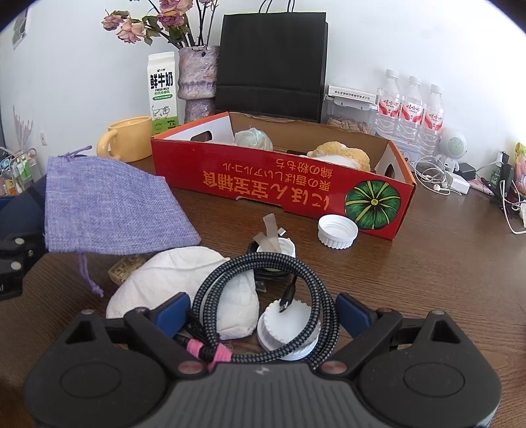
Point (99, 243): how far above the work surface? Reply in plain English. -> Its height is 5.0 centimeters.
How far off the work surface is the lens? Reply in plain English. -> It's 14.8 centimeters up.
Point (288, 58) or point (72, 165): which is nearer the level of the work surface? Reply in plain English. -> Point (72, 165) is lower.
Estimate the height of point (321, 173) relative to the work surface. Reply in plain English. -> Its height is 5.8 centimeters.
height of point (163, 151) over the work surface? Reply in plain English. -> It's 5.5 centimeters up.
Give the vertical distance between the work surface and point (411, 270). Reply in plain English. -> Its height is 0.0 centimeters.
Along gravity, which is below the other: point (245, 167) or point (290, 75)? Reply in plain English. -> It's point (245, 167).
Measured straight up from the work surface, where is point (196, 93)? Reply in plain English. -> It's 10.6 centimeters up.
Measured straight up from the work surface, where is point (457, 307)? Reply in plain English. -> Its height is 0.0 centimeters.
